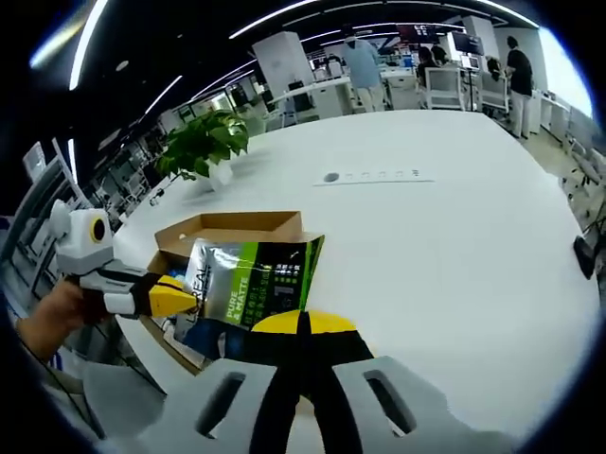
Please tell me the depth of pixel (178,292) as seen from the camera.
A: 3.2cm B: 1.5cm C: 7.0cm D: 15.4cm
D
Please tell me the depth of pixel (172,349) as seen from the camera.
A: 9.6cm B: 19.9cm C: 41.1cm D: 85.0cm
B
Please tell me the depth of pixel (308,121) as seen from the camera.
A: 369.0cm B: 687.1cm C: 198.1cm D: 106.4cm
A
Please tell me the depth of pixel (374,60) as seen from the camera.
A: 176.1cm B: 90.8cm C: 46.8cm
A
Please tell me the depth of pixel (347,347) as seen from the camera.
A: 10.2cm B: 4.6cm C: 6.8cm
C
